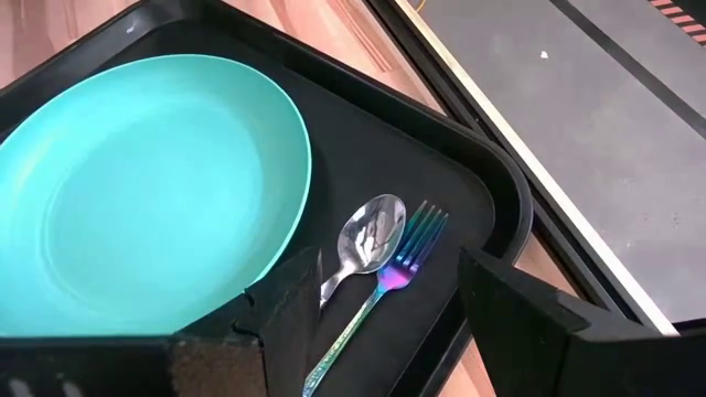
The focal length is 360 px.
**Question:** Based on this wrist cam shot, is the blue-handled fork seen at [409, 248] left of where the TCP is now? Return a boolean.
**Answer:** False

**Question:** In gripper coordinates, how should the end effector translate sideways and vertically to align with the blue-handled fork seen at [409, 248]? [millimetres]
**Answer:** 27 millimetres right, then 69 millimetres down.

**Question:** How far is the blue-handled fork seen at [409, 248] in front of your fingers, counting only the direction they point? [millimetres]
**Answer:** 137 millimetres forward.

